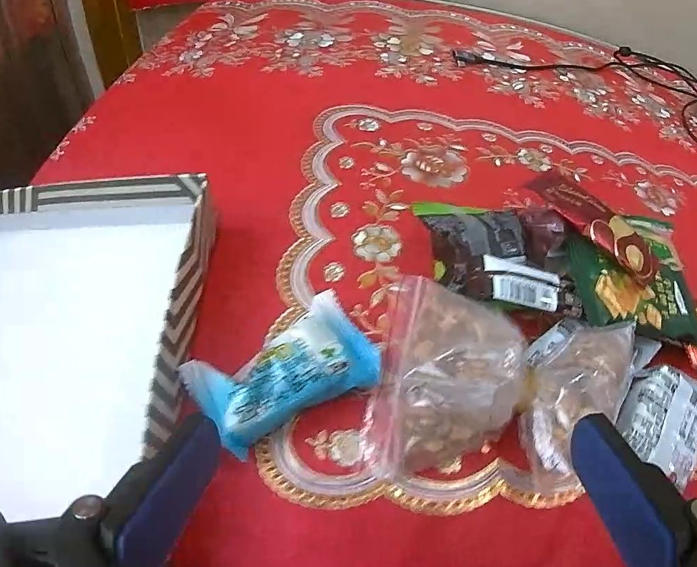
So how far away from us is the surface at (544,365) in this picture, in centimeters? The surface at (544,365) is at a depth of 15.9 cm.
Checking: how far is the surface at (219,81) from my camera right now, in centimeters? The depth of the surface at (219,81) is 33.2 cm.
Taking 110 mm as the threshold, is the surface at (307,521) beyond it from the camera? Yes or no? yes
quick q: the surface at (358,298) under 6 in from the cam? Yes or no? no
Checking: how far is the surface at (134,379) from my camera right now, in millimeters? The camera sees the surface at (134,379) at a depth of 179 mm.
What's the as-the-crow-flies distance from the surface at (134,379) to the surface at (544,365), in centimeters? The actual distance between the surface at (134,379) and the surface at (544,365) is close to 18.4 cm.
